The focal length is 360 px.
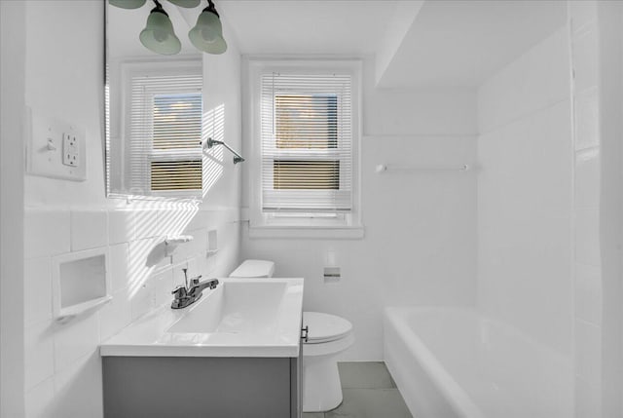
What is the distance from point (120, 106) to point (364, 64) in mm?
2029

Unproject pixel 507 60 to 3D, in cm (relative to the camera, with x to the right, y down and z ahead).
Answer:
(118, -89, 217)

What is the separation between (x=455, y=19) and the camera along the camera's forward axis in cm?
167

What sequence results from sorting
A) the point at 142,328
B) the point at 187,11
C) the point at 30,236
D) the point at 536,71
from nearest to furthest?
the point at 30,236
the point at 142,328
the point at 187,11
the point at 536,71

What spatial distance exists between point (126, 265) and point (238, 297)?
28.6 inches

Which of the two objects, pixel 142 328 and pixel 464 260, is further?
pixel 464 260

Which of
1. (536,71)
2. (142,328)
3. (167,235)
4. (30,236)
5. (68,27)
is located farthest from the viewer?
(536,71)

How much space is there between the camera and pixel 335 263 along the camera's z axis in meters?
2.62

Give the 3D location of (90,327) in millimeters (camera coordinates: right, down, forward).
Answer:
(-528, 283, 863)

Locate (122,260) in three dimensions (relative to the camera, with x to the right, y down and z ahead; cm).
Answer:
(-53, 14, 101)

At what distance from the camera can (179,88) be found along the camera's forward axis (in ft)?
4.55

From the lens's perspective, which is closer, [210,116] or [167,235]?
[167,235]

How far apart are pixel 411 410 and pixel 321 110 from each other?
2016 mm

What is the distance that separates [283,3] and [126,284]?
1.71 m

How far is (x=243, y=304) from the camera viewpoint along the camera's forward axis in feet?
5.50

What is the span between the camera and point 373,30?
2305 millimetres

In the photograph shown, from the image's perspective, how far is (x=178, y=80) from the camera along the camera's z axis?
1.38 m

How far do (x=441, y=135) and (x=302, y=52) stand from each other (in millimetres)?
1178

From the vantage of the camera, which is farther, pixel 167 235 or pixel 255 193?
pixel 255 193

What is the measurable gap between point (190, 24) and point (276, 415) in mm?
1559

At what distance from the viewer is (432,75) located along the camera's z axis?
238 cm

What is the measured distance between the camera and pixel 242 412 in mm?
902

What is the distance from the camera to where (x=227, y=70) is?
2.17m
